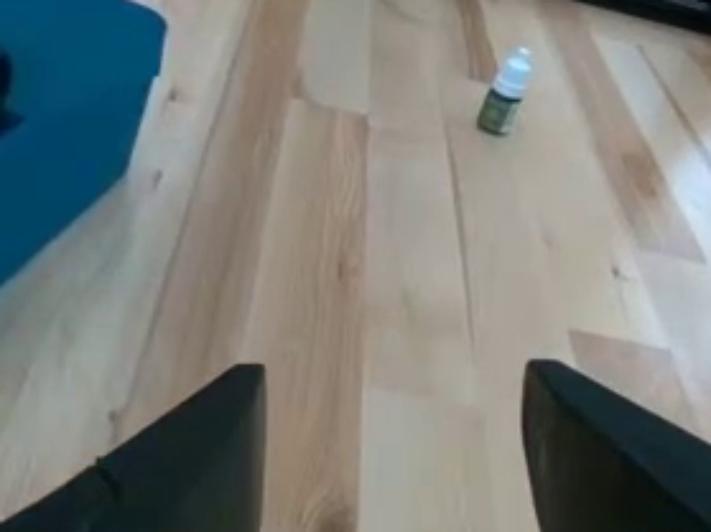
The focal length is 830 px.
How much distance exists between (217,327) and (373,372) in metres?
0.059

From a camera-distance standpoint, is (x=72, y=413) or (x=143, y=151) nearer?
(x=72, y=413)

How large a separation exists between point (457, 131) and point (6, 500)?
1.045 ft

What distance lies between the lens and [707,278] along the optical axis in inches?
16.11

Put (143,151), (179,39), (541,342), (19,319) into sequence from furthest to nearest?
(179,39), (143,151), (541,342), (19,319)

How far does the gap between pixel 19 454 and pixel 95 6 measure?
0.647 ft

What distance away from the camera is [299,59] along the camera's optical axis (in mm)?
487

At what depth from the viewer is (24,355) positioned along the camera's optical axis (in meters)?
0.264

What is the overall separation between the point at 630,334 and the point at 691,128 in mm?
253

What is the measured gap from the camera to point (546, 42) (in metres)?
0.615

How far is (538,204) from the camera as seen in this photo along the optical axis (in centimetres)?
42.4

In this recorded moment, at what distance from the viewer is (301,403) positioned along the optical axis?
0.280 meters

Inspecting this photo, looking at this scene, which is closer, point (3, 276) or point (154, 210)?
point (3, 276)

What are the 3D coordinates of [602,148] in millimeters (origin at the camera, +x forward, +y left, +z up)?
(494, -146, 70)

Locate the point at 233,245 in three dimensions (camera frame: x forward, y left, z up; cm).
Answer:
(33.5, 5.0, 0.8)

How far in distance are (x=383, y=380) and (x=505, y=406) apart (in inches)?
1.83

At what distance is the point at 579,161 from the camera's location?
0.475 meters

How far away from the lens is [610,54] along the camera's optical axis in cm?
62.8

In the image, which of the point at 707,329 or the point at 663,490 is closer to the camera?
the point at 663,490

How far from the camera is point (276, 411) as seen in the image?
27.5 cm

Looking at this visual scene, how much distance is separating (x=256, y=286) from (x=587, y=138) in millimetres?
268

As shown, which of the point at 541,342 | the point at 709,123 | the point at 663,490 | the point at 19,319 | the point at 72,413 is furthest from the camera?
the point at 709,123

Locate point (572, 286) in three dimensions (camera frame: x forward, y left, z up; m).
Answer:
(0.376, -0.097, -0.009)
